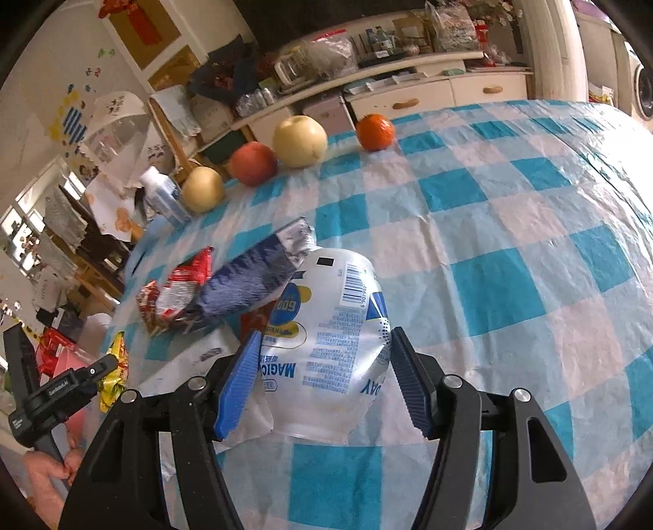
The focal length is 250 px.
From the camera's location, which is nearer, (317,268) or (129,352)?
(317,268)

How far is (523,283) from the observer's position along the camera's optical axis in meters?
0.13

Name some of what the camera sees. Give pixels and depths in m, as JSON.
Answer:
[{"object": "crumpled white pouch", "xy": [331, 347], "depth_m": 0.102}]

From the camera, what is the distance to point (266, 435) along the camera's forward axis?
136 millimetres

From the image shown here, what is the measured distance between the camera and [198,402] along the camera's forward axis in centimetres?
6.1

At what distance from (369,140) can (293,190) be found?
120mm

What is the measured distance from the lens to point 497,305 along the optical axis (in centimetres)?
13.0

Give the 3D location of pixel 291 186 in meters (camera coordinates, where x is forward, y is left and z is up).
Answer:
(0.327, 0.051, 0.114)

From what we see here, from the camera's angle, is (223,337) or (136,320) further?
(136,320)

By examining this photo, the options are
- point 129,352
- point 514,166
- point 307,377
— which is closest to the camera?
point 307,377

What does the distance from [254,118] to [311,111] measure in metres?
0.31

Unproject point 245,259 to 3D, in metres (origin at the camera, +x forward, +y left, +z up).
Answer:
(0.171, 0.059, 0.007)

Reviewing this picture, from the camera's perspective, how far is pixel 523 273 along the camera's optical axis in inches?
5.21

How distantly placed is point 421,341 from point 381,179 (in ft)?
0.60

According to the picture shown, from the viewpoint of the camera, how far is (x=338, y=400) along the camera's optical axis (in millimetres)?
93

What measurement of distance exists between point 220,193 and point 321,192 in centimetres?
22.0

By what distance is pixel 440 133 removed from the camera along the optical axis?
0.907 ft

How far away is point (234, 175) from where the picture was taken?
1.213ft
